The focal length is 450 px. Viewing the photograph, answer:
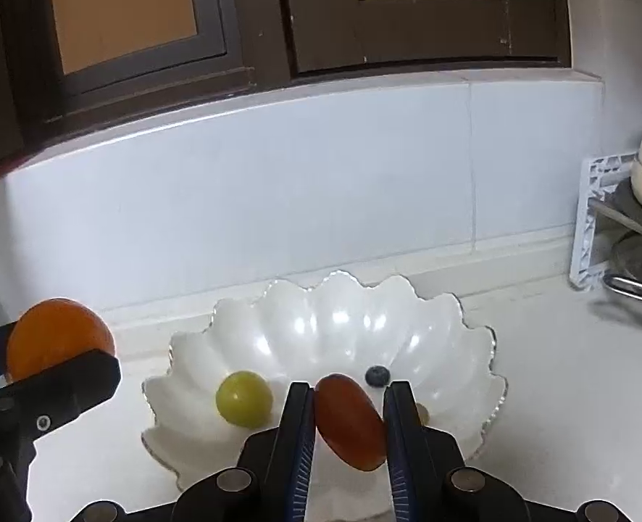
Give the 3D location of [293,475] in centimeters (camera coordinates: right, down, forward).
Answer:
(-0.6, 4.0, 7.8)

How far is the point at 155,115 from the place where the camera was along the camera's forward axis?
447mm

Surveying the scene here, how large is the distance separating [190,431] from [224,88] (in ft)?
1.23

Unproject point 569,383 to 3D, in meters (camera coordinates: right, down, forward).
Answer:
(0.229, 0.112, 0.356)

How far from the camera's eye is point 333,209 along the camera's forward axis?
0.47 metres

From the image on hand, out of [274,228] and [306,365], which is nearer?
[306,365]

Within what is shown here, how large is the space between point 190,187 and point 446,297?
0.27 m

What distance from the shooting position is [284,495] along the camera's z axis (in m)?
0.07

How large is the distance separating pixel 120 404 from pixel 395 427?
418 mm

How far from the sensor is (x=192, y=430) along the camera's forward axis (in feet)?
1.12

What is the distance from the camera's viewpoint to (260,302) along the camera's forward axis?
1.473 ft

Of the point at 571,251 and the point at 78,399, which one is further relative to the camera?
the point at 571,251

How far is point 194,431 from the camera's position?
1.126ft

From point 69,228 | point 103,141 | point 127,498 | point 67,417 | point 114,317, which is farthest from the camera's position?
point 114,317

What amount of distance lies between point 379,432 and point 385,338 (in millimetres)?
316

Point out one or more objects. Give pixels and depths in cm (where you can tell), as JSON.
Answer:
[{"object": "small red oval tomato", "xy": [348, 422], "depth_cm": 11.2}, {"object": "blueberry", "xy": [377, 376]}, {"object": "green grape", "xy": [242, 398], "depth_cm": 34.6}, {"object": "bowl", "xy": [342, 317], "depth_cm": 44.5}]

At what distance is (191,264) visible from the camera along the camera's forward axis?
18.56 inches

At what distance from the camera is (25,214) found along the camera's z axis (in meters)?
0.42
